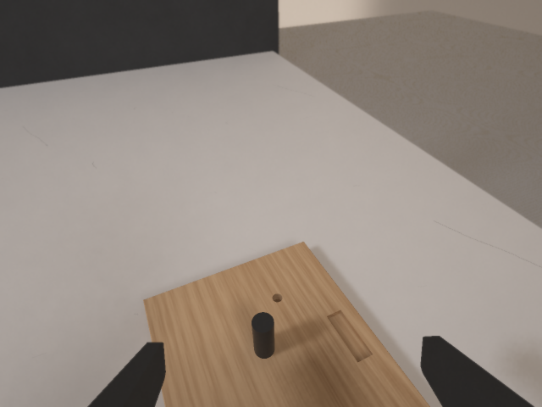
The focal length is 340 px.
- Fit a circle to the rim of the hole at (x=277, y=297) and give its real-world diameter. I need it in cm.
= 0.6
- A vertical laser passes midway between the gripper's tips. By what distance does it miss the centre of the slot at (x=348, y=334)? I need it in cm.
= 4.5
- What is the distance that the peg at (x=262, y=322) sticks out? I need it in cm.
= 2.4
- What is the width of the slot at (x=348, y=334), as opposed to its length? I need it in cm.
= 0.9
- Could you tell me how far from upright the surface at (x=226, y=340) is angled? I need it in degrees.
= 90
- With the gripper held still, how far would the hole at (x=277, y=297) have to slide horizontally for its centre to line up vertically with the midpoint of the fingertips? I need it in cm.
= 5.6
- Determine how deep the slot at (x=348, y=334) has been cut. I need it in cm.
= 0.3
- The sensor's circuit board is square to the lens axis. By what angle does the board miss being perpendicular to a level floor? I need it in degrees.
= 39
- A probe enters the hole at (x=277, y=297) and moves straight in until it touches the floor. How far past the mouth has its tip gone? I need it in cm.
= 0.5
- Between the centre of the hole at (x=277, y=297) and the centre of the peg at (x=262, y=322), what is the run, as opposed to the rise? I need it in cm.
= 3.0
